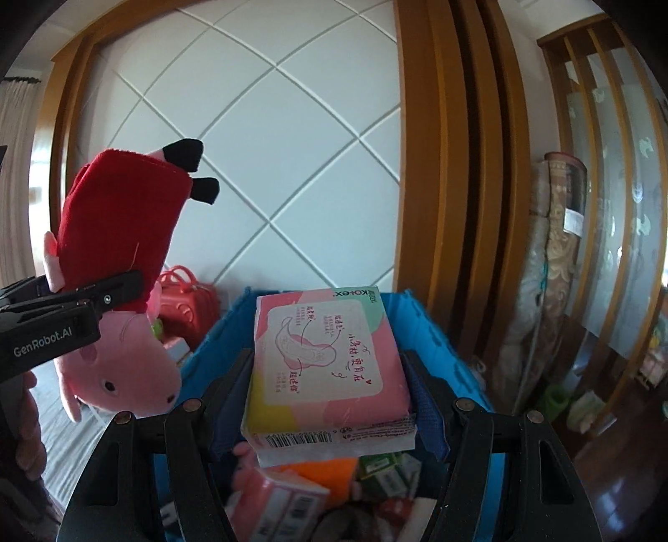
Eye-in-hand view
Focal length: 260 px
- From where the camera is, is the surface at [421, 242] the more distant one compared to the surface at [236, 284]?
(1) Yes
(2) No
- (2)
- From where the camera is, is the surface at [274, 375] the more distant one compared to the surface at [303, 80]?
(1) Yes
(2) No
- (2)
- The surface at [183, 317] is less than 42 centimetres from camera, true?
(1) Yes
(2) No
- (2)
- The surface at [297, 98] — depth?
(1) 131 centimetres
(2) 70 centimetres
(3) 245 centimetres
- (2)
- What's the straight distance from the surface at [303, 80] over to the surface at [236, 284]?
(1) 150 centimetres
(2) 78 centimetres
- (2)
